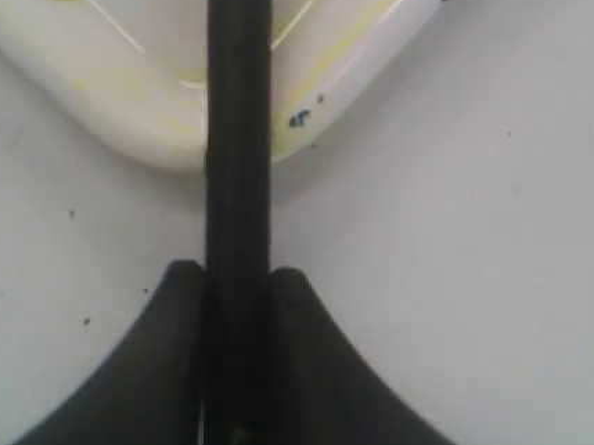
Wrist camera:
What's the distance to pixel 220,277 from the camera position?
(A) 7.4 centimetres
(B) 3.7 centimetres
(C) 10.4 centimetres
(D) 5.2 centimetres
C
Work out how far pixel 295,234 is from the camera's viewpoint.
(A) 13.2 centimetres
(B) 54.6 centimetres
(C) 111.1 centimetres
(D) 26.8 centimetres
A
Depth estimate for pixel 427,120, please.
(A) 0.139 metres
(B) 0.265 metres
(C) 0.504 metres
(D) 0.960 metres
A
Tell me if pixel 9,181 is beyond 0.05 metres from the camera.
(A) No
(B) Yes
B
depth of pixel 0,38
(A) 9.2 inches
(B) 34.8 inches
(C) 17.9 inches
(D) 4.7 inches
D
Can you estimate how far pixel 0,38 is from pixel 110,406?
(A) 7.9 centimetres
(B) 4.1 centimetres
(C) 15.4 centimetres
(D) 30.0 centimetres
A
